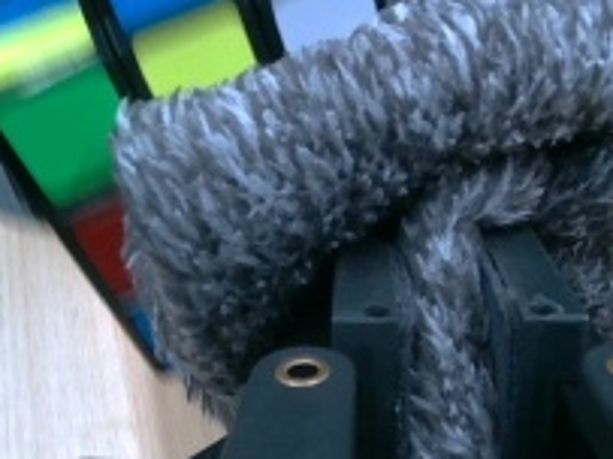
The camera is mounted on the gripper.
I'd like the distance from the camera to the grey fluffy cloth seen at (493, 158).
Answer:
3.3 inches
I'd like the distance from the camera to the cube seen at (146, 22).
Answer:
3.8 inches
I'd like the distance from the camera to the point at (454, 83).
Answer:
3.0 inches
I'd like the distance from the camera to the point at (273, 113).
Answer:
3.1 inches
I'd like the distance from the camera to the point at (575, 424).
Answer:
2.6 inches
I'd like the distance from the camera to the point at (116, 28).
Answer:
3.8 inches
